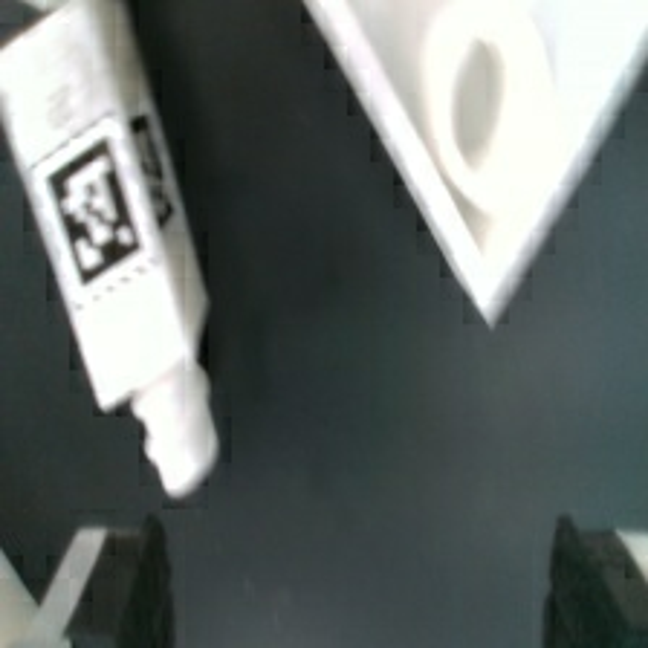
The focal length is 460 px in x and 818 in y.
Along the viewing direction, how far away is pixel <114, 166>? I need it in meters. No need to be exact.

0.13 m from the camera.

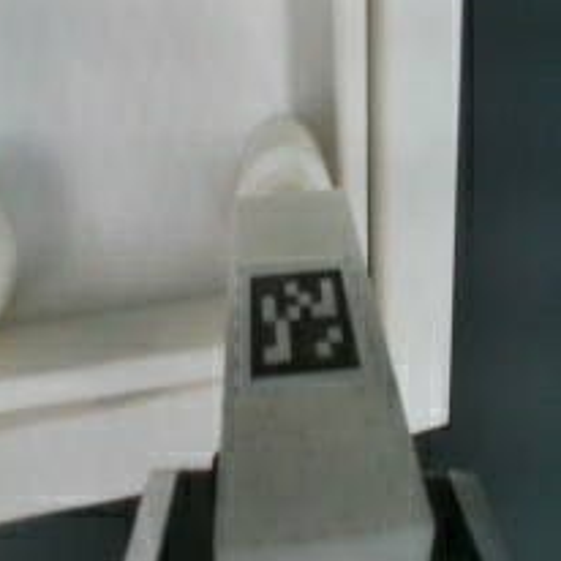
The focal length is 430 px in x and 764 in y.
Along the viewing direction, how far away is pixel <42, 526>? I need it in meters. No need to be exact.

0.18 m from the camera.

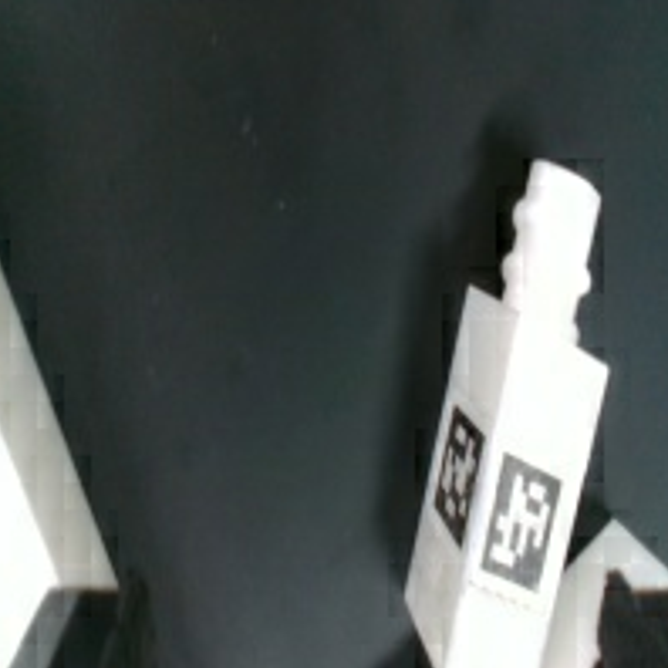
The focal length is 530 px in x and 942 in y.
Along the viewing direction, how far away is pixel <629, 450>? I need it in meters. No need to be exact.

0.19 m from the camera.

